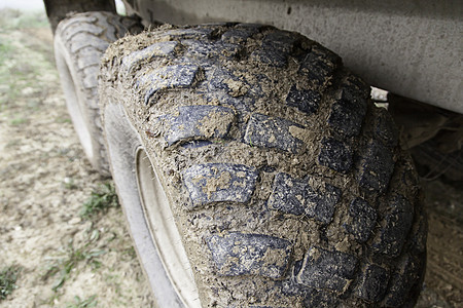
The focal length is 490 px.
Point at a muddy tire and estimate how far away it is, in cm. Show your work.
Location: (83, 72)
Endpoints: (90, 12), (92, 164)
Span in the image = √((92 - 90)² + (164 - 12)²) = 152 px
Actual span ≈ 105.0 cm
Distance from the camera = focal length × actual span / span in the image = 490 × 105.0 / 152 = 338.5 cm
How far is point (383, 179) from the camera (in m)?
1.90
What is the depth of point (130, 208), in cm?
272.9
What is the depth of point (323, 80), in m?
1.98
